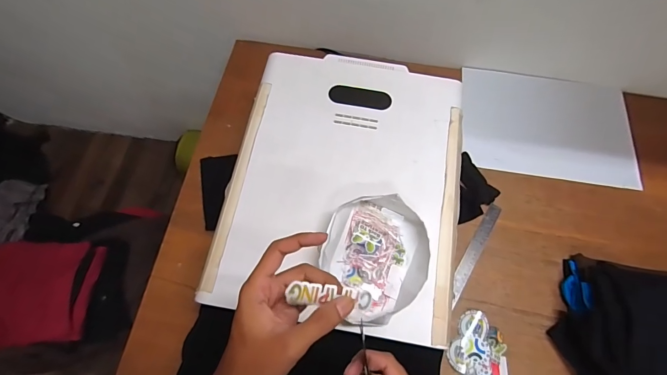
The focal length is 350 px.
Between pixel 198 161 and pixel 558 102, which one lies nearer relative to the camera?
pixel 198 161

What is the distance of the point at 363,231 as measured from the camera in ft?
1.885

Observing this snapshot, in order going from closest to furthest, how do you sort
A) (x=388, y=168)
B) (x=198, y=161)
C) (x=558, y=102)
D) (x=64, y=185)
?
(x=388, y=168), (x=198, y=161), (x=558, y=102), (x=64, y=185)

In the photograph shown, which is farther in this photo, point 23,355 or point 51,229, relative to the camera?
point 51,229

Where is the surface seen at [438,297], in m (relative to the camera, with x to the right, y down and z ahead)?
(0.167, 0.175, 0.560)

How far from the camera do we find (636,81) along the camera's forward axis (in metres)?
0.901

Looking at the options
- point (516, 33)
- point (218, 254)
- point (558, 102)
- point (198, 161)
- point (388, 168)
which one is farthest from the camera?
point (516, 33)

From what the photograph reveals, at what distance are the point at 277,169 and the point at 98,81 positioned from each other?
57.36 inches

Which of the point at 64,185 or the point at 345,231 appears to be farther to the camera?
the point at 64,185

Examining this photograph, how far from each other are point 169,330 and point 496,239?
27.30 inches

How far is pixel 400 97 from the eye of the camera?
0.690 m

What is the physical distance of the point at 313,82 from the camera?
27.67 inches

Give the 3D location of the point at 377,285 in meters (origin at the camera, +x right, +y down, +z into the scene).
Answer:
(0.069, 0.154, 0.555)

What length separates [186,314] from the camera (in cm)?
69.1

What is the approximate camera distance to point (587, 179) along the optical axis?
89.3cm

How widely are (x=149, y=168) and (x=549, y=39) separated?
1.716m

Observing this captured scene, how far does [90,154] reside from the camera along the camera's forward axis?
174.6cm

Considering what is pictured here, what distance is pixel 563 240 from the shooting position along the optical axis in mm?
767

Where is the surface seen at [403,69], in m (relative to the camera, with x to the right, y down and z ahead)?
(0.146, -0.244, 0.731)

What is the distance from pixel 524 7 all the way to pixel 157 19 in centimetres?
154.7

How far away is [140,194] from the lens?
1675 millimetres

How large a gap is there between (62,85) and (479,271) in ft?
5.968

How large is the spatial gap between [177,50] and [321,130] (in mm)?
1461
